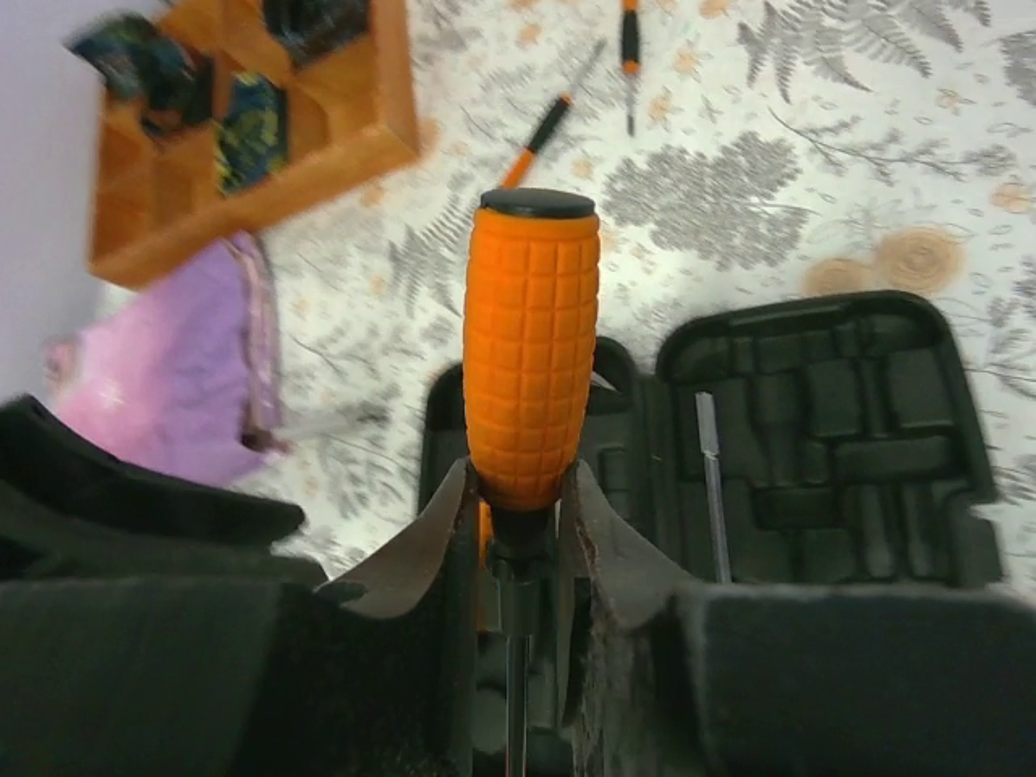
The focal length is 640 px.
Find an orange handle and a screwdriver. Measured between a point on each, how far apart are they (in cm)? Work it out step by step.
Orange handle: at (530, 303), depth ≈ 11.7 cm
Screwdriver: at (552, 120), depth ≈ 44.2 cm
Difference across the image ≈ 17.7 cm
Depth difference = 44.2 - 11.7 = 32.5 cm
Distance = √(difference across the image² + depth difference²) = √(17.7² + 32.5²) = 37.0 cm
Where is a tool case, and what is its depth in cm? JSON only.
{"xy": [853, 462], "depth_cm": 31.1}
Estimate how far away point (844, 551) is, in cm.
29.9
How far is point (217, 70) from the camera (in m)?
0.57
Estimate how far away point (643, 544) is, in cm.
9.3
